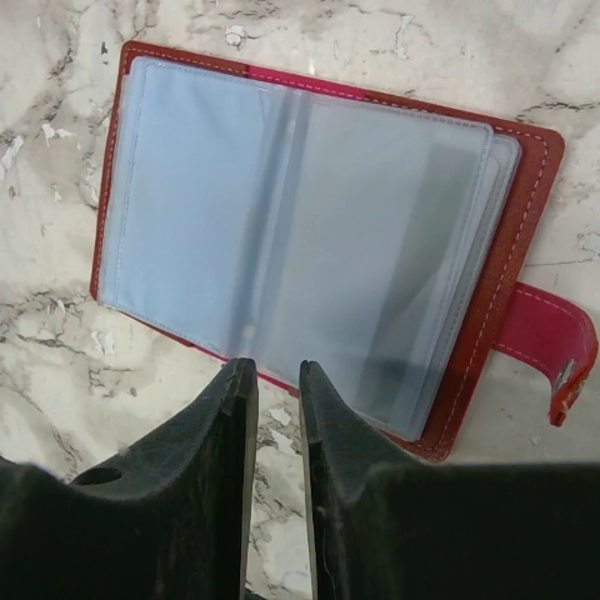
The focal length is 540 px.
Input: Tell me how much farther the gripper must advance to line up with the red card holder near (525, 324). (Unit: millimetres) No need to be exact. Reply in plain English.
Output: The along-axis distance from the fingertips to the red card holder works out to 12 mm.
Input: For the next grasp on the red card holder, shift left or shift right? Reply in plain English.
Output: The lateral correction needed for the red card holder is to the right.
